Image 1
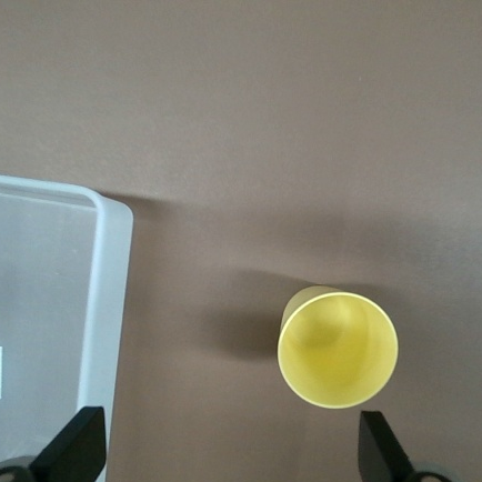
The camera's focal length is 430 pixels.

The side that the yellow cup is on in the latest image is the right.
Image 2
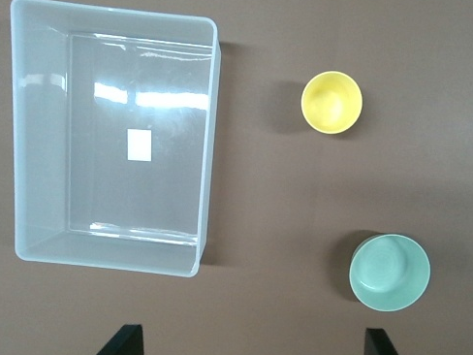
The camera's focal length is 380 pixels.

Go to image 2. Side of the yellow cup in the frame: right.
